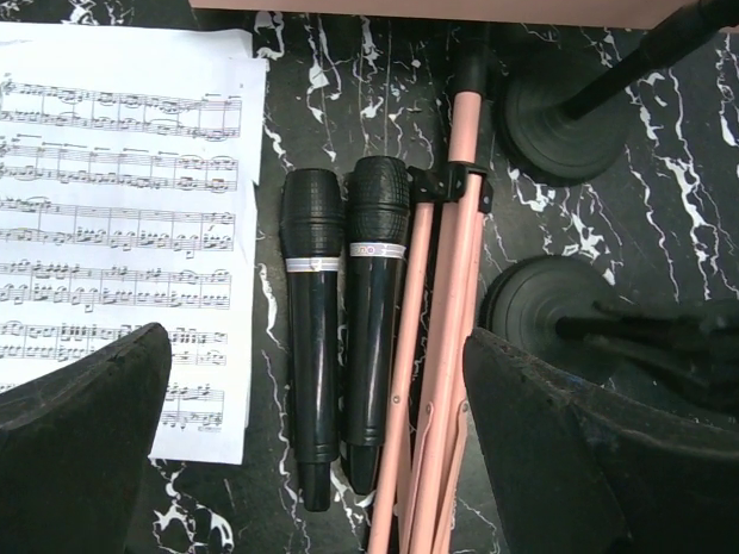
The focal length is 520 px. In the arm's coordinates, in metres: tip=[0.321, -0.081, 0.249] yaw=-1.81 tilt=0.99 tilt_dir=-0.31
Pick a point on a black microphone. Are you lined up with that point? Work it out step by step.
Black microphone: at (312, 203)
Where the gripper would land, going straight down: (282, 331)
Error right in the picture ≈ 0.017 m
Error up in the picture ≈ 0.086 m
Picture right, in the arm's axes = (cos(yaw), sin(yaw)) = (cos(-1.81), sin(-1.81)) = (-0.237, -0.972)
Picture up, in the arm's axes = (-sin(yaw), cos(yaw)) = (0.972, -0.237)
Move = error right × picture right + error up × picture up = 0.017 × (-0.237, -0.972) + 0.086 × (0.972, -0.237) = (0.080, -0.037) m
New position = tip + move = (0.321, -0.081) + (0.080, -0.037) = (0.401, -0.118) m
Distance to move = √(0.080² + (-0.037)²) = 0.088 m
Lined up (within 0.02 m)? 0.088 ≥ 0.02, so no
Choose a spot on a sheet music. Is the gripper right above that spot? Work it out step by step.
Sheet music: at (112, 134)
Where the gripper would land, going straight down: (282, 331)
Error right in the picture ≈ -0.127 m
Error up in the picture ≈ 0.143 m
Picture right, in the arm's axes = (cos(yaw), sin(yaw)) = (cos(-1.81), sin(-1.81)) = (-0.237, -0.972)
Picture up, in the arm's axes = (-sin(yaw), cos(yaw)) = (0.972, -0.237)
Move = error right × picture right + error up × picture up = -0.127 × (-0.237, -0.972) + 0.143 × (0.972, -0.237) = (0.169, 0.090) m
New position = tip + move = (0.321, -0.081) + (0.169, 0.090) = (0.490, 0.009) m
Distance to move = √(0.169² + 0.090²) = 0.191 m
Lined up (within 0.02 m)? 0.191 ≥ 0.02, so no
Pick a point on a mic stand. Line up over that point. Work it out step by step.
Mic stand: at (565, 106)
Where the gripper would land, going straight down: (282, 331)
Error right in the picture ≈ 0.211 m
Error up in the picture ≈ 0.171 m
Picture right, in the arm's axes = (cos(yaw), sin(yaw)) = (cos(-1.81), sin(-1.81)) = (-0.237, -0.972)
Picture up, in the arm's axes = (-sin(yaw), cos(yaw)) = (0.972, -0.237)
Move = error right × picture right + error up × picture up = 0.211 × (-0.237, -0.972) + 0.171 × (0.972, -0.237) = (0.116, -0.246) m
New position = tip + move = (0.321, -0.081) + (0.116, -0.246) = (0.437, -0.327) m
Distance to move = √(0.116² + (-0.246)²) = 0.272 m
Lined up already (within 0.02 m)? 0.272 ≥ 0.02, so no
